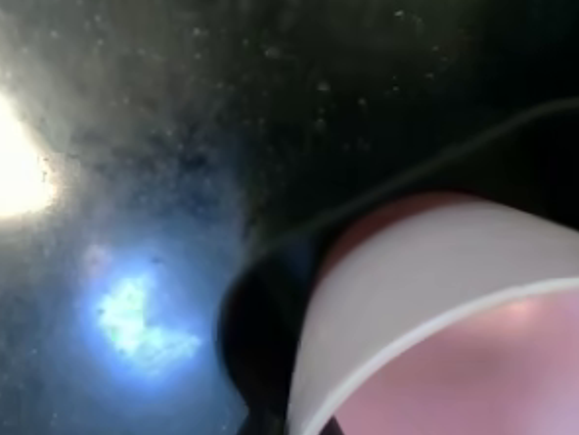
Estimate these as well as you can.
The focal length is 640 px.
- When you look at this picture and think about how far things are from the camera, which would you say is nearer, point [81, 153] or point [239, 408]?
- Of point [81, 153] and point [239, 408], nearest the camera position is point [81, 153].
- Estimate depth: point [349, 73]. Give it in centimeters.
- Along the camera's viewing axis, point [349, 73] is 14.4 cm out.
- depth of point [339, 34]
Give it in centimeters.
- Measured from the camera, point [339, 34] is 14.2 cm away.
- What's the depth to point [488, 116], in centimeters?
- Point [488, 116] has a depth from the camera of 15.1 cm.
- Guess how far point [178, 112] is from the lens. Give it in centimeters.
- Relative to the camera, point [178, 112] sits at a depth of 14.2 cm.
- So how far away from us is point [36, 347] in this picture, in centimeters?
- The estimated depth of point [36, 347] from the camera is 15.3 cm.
